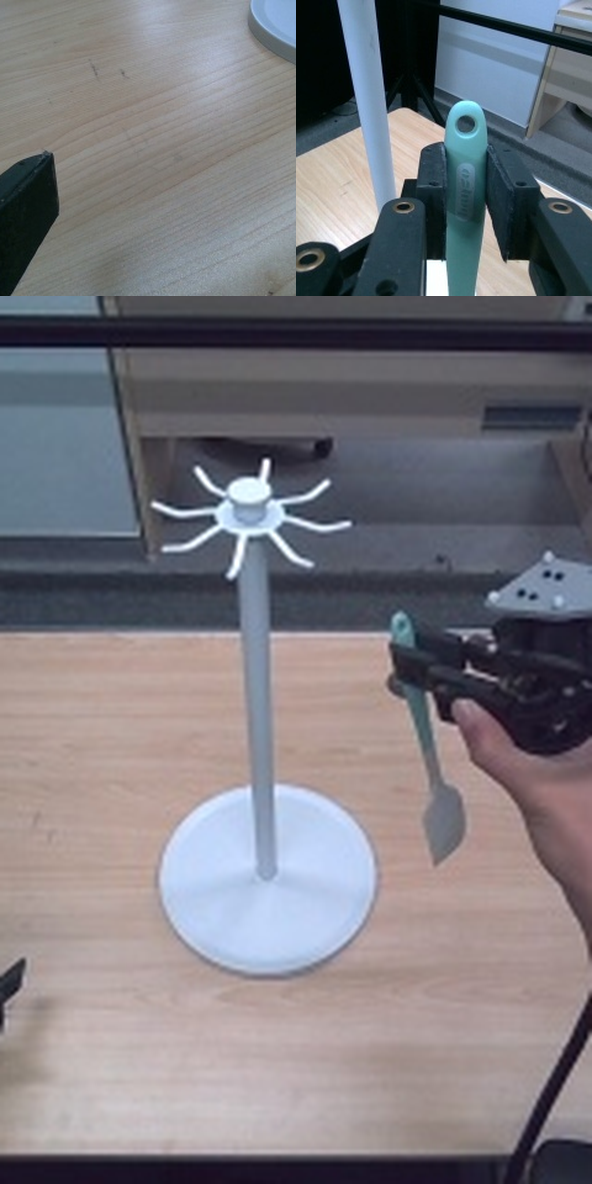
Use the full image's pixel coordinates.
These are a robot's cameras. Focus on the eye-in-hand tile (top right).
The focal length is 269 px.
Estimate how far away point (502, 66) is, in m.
1.541
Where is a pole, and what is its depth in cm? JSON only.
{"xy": [367, 93], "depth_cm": 16.0}
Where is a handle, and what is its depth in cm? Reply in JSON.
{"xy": [466, 185], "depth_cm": 10.9}
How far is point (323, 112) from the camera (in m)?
1.635
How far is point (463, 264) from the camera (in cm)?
13.5
